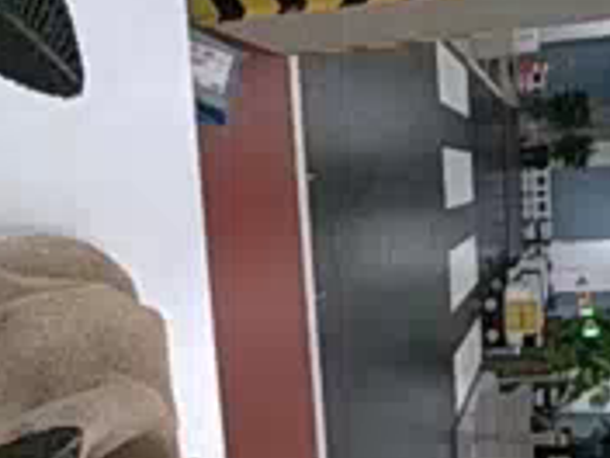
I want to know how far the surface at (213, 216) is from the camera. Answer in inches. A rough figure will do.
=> 93 inches.
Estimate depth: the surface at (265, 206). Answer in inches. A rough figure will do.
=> Depth: 109 inches.
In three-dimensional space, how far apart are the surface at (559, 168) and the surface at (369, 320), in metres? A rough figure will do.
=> Somewhere around 9.59 metres.
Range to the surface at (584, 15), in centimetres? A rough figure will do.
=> That's 247 centimetres.
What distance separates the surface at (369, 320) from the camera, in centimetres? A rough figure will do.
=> It's about 405 centimetres away.
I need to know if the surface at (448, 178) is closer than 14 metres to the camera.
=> yes
